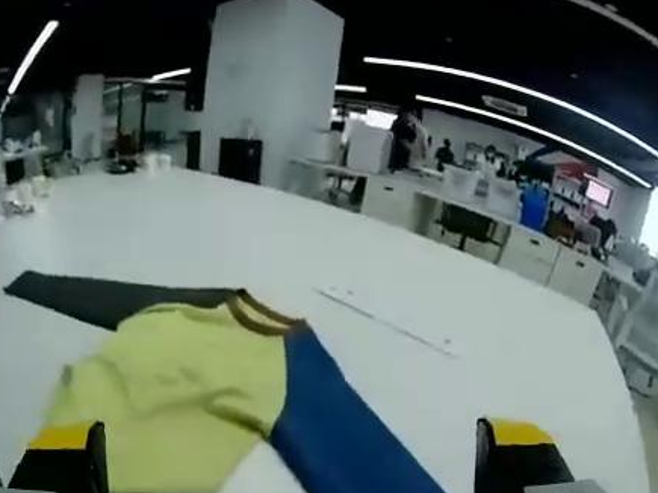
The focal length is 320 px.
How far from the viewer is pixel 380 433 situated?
306 mm

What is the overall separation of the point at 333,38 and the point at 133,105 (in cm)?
405.7

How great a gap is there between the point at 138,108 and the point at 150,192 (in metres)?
5.345

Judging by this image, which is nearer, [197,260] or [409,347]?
[409,347]

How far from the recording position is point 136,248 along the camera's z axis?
0.623m

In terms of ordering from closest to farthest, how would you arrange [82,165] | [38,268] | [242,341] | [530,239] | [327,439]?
[327,439]
[242,341]
[38,268]
[530,239]
[82,165]

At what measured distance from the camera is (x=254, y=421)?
28.3 centimetres

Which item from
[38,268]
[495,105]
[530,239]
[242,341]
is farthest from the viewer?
[495,105]

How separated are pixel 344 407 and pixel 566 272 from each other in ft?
7.276

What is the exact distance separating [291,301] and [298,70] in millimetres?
2957

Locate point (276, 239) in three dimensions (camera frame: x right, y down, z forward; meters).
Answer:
(-0.134, -0.018, 0.808)

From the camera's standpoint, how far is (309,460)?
0.830 ft

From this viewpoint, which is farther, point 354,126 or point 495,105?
point 495,105

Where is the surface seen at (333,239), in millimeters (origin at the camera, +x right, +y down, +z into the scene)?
(12, -19, 879)

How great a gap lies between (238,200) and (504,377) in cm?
98.5

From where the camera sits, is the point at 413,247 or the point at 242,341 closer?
the point at 242,341

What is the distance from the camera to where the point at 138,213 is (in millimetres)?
843

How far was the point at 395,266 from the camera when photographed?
774 mm

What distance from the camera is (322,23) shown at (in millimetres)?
2837

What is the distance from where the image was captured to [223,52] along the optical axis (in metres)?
2.846

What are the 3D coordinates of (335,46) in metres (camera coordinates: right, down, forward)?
(0.136, -2.284, 3.133)

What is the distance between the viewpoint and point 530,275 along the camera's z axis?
195.6cm

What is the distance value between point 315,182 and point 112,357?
3.362 metres
